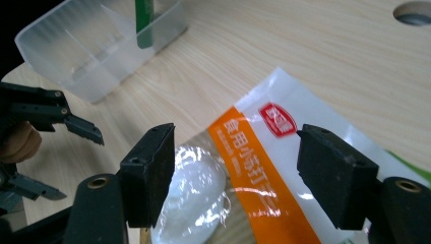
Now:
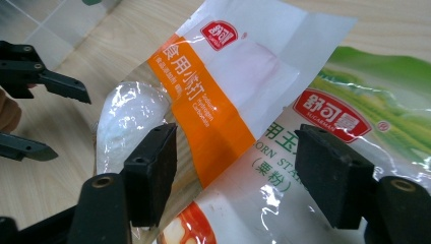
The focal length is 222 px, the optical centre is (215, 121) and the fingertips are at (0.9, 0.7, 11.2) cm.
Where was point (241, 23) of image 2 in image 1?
[297, 115]
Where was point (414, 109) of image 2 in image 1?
out of view
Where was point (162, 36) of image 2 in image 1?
[209, 91]
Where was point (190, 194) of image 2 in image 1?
out of view
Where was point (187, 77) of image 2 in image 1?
[244, 153]
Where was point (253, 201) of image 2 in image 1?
out of view
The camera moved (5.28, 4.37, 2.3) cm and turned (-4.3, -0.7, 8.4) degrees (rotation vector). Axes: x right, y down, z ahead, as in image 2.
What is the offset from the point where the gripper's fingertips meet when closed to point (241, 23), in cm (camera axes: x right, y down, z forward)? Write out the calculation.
Match in image 1: (297, 115)
Lens distortion: small
Corrected for the turn = (297, 115) rotated by (4.3, 0.7, -8.4) degrees = (298, 86)
Parallax in y = 86 - 23 = 63 px
Pixels from centre = 86 - 121 = -35 px
Depth = (focal length * move down - pixels from centre * move ahead) / parallax = (222 * 4.37 - (-35) * 2.3) / 63 = (970.14 - (-80.5)) / 63 = 1050.64 / 63 = 16.7 cm
Right of the camera = (x - centre x) * depth / focal length = (241 - 215) * 16.7 / 222 = 2.0 cm
Down from the camera = (y - centre y) * depth / focal length = (23 - 121) * 16.7 / 222 = -7.4 cm
From the fingertips = (right, down, depth) - fingertips = (2.0, -7.4, 16.7) - (0.9, 0.7, 11.2) = (1.1, -8.1, 5.5) cm
Between the fingers? no
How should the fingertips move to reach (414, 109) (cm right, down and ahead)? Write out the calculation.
Match in image 1: out of view, so can't triangulate
Depth ≈ 10.6 cm
Right of the camera = (x - centre x) * depth / focal length = (414 - 215) * 10.6 / 222 = 9.5 cm
Down from the camera = (y - centre y) * depth / focal length = (109 - 121) * 10.6 / 222 = -0.6 cm
From the fingertips = (right, down, depth) - fingertips = (9.5, -0.6, 10.6) - (0.9, 0.7, 11.2) = (8.6, -1.3, -0.6) cm
Between the fingers? no
